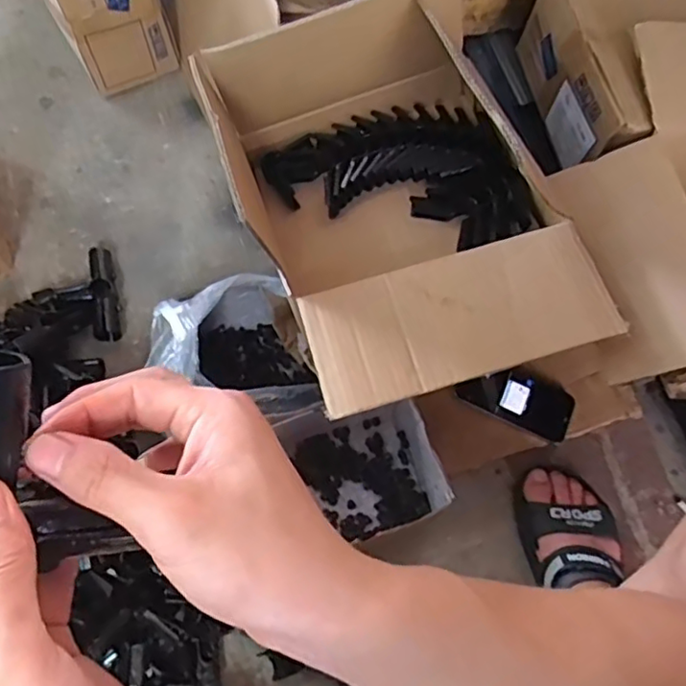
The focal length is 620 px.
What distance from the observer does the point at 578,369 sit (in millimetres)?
825

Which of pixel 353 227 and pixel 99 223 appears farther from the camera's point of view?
pixel 99 223

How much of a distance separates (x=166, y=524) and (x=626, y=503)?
705 millimetres

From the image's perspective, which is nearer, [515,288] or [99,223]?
[515,288]

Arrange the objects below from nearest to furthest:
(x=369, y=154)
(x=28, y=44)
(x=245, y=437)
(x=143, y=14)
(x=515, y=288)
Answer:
1. (x=245, y=437)
2. (x=515, y=288)
3. (x=369, y=154)
4. (x=143, y=14)
5. (x=28, y=44)

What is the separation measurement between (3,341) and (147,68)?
51.2cm

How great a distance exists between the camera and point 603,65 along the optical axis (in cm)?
77.7

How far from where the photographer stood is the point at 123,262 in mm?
885

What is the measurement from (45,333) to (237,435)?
59.8 centimetres

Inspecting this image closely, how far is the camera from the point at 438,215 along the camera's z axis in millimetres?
765

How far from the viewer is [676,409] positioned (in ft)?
2.676

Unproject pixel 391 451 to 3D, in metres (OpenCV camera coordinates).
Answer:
(0.060, 0.135, 0.785)

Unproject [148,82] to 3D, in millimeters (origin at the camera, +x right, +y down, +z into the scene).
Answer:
(-331, -441, 1020)

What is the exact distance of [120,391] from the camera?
256 millimetres

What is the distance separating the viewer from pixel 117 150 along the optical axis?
0.965 meters

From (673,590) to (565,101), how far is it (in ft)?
2.012

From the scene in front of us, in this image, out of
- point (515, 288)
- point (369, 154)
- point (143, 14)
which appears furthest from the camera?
point (143, 14)

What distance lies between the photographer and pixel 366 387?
622 mm

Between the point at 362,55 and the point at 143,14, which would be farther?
the point at 143,14

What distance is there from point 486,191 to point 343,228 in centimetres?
17.9

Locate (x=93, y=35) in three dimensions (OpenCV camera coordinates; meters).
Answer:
(-0.375, -0.463, 0.897)

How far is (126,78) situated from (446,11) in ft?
1.806

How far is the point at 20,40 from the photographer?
1.060 meters
